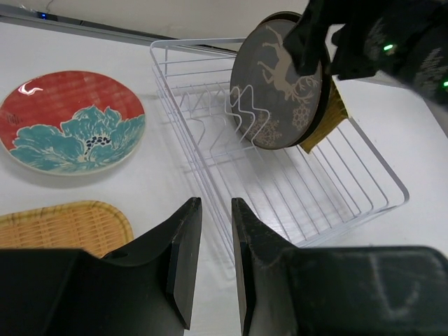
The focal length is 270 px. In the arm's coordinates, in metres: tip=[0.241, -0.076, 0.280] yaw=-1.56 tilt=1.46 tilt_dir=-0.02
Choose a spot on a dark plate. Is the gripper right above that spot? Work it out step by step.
Dark plate: at (292, 98)
Spot straight below the gripper: (169, 288)
Gap right in the image ≈ 0.155 m
Gap up in the image ≈ 0.268 m
Image right, in the arm's axes = (cos(yaw), sin(yaw)) = (cos(-1.56), sin(-1.56)) = (0.011, -1.000)
Image up, in the arm's axes = (-sin(yaw), cos(yaw)) = (1.000, 0.011)
Move = gap right × image right + gap up × image up = 0.155 × (0.011, -1.000) + 0.268 × (1.000, 0.011) = (0.270, -0.152) m
New position = tip + move = (0.241, -0.076) + (0.270, -0.152) = (0.511, -0.228) m
Length of the move = √(0.270² + (-0.152)²) = 0.310 m
Lined up (within 0.02 m)? 0.310 ≥ 0.02, so no
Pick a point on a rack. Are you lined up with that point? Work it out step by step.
Rack: at (313, 196)
Spot straight below the gripper: (169, 288)
Gap right in the image ≈ 0.255 m
Gap up in the image ≈ 0.175 m
Image right, in the arm's axes = (cos(yaw), sin(yaw)) = (cos(-1.56), sin(-1.56)) = (0.011, -1.000)
Image up, in the arm's axes = (-sin(yaw), cos(yaw)) = (1.000, 0.011)
Move = gap right × image right + gap up × image up = 0.255 × (0.011, -1.000) + 0.175 × (1.000, 0.011) = (0.178, -0.253) m
New position = tip + move = (0.241, -0.076) + (0.178, -0.253) = (0.419, -0.329) m
Length of the move = √(0.178² + (-0.253)²) = 0.309 m
Lined up (within 0.02 m)? 0.309 ≥ 0.02, so no
